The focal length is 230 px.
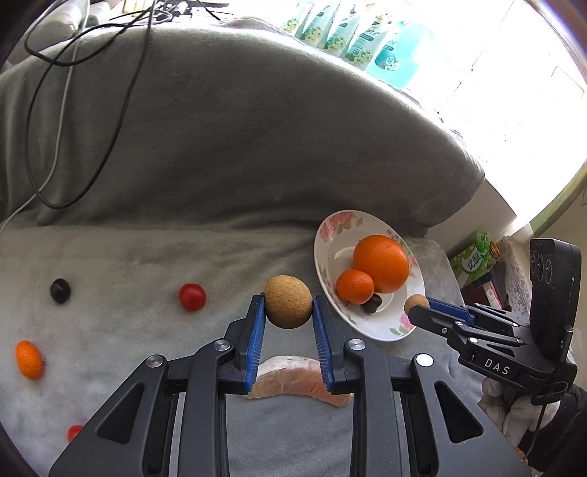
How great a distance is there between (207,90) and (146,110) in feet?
0.18

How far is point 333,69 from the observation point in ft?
0.48

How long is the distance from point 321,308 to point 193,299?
0.12m

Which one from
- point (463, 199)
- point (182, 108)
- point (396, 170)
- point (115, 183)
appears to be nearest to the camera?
point (182, 108)

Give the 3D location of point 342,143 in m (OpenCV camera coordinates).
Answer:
(0.054, -0.103, 0.212)

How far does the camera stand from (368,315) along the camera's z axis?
0.804 ft

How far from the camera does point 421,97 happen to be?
0.93 metres

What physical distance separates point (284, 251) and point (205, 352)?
0.614ft

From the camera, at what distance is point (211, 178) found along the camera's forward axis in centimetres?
21.7

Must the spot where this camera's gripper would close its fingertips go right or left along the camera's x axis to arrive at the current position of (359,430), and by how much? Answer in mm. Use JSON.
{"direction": "right", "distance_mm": 20}

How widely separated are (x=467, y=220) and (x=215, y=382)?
28.16 inches

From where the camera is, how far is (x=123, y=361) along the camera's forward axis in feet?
0.44

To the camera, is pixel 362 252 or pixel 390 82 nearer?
pixel 362 252

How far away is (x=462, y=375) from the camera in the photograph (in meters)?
0.25

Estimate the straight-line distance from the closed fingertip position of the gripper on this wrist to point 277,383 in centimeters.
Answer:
9.2

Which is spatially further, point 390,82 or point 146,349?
point 390,82

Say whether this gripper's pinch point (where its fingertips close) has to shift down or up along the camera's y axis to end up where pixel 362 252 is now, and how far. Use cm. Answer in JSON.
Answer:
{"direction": "up", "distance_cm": 2.4}

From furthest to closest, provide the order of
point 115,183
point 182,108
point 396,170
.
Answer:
1. point 396,170
2. point 115,183
3. point 182,108

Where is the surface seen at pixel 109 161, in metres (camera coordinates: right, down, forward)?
(-0.177, -0.081, 0.159)

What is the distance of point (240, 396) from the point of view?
160 mm

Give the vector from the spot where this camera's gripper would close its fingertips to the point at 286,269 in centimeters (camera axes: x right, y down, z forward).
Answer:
(-0.3, -0.7, 11.6)

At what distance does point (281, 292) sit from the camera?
0.372 ft

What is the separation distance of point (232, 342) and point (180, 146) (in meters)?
0.17

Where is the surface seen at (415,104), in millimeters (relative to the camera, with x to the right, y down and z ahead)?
(177, -196, 237)

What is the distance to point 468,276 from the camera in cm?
59.3

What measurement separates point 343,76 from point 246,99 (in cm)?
8.6

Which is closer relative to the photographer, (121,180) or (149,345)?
(149,345)
